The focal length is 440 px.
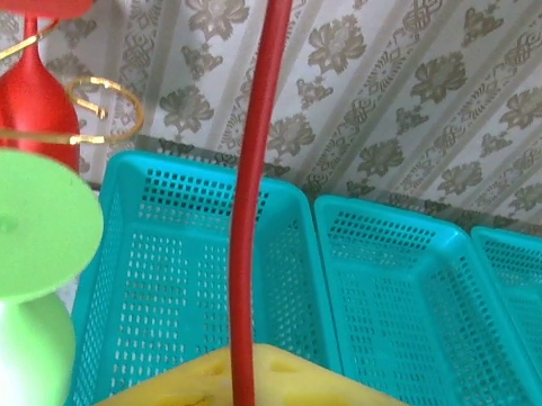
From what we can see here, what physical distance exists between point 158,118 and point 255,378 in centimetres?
51.8

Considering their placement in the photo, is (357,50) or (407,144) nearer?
(357,50)

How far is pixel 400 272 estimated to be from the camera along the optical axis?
28.22 inches

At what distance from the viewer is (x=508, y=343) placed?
0.568 metres

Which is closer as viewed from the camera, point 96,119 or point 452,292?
point 96,119

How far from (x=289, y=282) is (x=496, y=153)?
361 mm

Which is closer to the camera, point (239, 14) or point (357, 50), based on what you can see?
point (239, 14)

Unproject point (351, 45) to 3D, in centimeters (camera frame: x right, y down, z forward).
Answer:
(9.0, -17.9, 50.6)

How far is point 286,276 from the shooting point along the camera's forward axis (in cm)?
55.8

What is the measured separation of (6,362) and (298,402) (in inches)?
7.55

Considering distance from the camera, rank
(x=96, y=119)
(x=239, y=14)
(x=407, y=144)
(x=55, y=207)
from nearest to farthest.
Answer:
(x=55, y=207) < (x=239, y=14) < (x=96, y=119) < (x=407, y=144)

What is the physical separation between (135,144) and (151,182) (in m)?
0.059

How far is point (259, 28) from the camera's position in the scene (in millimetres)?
481

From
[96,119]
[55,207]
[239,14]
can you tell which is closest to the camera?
[55,207]

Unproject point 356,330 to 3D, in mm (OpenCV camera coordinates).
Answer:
(118, 176, 615)

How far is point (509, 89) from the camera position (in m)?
0.571

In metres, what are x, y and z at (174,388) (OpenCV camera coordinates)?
(-0.016, 0.031, 0.072)

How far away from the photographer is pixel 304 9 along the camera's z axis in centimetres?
47.0

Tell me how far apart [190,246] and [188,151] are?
0.132 metres

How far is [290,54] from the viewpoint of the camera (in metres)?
0.507

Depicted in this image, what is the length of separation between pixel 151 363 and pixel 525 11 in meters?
0.564

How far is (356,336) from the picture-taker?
0.608 meters

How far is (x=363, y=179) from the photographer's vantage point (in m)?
0.667
